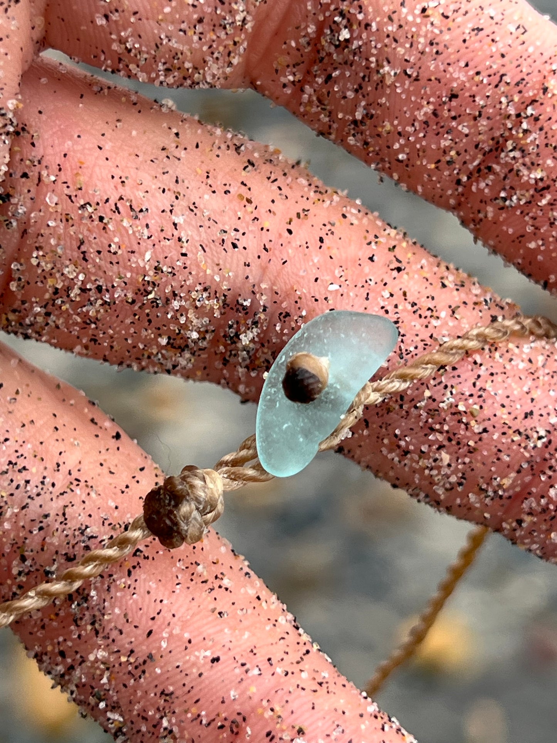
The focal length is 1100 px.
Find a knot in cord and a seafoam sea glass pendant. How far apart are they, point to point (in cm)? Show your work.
Knot in cord: at (184, 506), depth ≈ 8.8 cm
Seafoam sea glass pendant: at (344, 379), depth ≈ 9.0 cm
Gap across the image ≈ 1.6 cm
Depth gap = 9.0 - 8.8 = 0.2 cm
Distance = √(gap across the image² + depth gap²) = √(1.6² + 0.2²) = 1.6 cm
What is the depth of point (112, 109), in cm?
9.8
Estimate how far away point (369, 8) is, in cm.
9.6
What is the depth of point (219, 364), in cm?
10.4
